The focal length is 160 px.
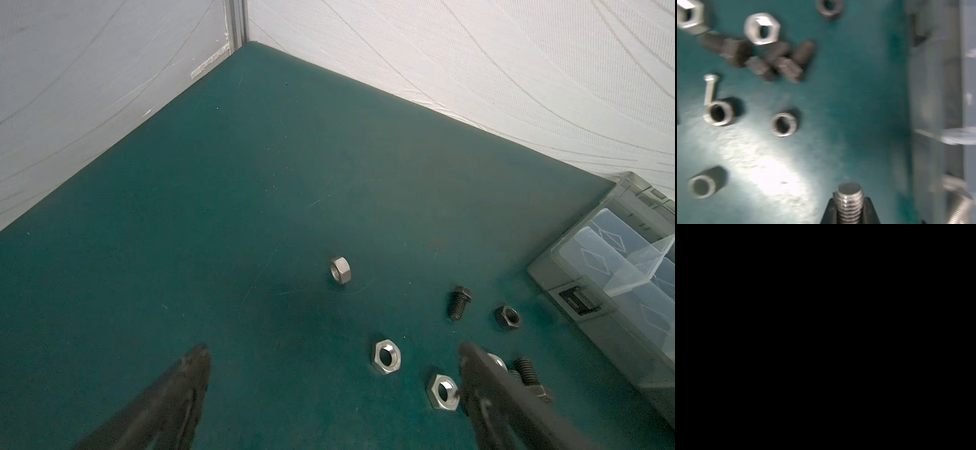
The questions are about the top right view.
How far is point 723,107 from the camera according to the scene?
6.06 inches

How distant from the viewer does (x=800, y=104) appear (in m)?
0.159

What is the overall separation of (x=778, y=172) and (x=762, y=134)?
3.9cm

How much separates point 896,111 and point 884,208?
10.2 centimetres

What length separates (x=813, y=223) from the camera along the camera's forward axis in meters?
0.165

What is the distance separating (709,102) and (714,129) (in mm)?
23

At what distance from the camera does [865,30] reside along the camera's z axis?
154 millimetres

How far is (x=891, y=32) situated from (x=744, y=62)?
13.9 cm

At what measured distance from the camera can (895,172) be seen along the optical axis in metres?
0.161

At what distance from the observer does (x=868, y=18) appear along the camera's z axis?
153 mm

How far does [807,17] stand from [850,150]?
0.420 feet

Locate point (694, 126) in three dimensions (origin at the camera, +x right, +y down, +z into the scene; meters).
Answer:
(-0.118, 0.013, 0.161)

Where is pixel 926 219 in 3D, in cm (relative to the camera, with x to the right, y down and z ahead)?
(10.1, 10.2, 14.3)

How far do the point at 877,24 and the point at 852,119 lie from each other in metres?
0.092

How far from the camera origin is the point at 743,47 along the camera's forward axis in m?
0.140

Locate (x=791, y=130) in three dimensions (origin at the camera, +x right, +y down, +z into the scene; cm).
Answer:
(-3.1, 1.6, 14.8)

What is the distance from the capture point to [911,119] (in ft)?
0.518

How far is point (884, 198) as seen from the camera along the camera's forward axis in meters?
0.163
